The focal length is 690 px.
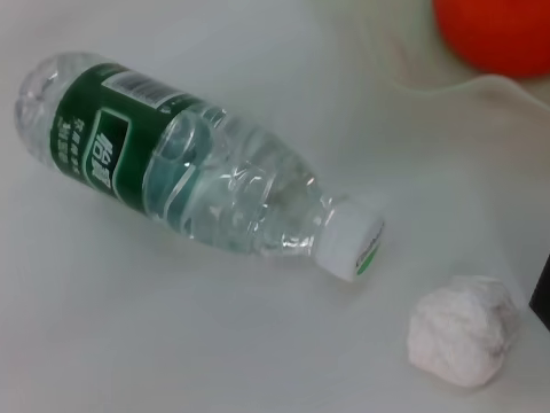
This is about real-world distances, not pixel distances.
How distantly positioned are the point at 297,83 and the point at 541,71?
0.123 m

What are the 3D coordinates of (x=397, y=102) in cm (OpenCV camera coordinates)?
(6.2, -5.3, 35.2)

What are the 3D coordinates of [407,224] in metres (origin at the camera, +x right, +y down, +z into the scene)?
(0.061, 0.008, 0.319)

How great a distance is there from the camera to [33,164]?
14.75 inches

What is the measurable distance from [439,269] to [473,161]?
0.059m

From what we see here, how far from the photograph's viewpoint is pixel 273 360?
29.9 cm

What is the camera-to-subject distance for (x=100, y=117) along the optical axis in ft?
0.999

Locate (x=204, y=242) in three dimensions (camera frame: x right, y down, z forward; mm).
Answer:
(-30, 16, 301)

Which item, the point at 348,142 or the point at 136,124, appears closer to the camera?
the point at 136,124

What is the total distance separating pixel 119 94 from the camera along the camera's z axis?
0.308 m

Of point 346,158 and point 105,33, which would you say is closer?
point 346,158

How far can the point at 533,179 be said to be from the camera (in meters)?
0.319

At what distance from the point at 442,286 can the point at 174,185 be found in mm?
124

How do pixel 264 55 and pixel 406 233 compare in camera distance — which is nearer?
pixel 406 233

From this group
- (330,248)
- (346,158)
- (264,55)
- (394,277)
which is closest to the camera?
(330,248)

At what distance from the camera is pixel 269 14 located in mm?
397

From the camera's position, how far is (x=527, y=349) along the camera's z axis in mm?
283

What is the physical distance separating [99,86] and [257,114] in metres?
0.086

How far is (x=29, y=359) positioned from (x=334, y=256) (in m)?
0.148

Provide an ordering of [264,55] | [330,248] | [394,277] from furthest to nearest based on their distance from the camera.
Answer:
[264,55] > [394,277] > [330,248]

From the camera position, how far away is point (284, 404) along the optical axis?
28.9cm

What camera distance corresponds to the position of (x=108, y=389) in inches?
12.04

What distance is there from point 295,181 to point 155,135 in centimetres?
6.2
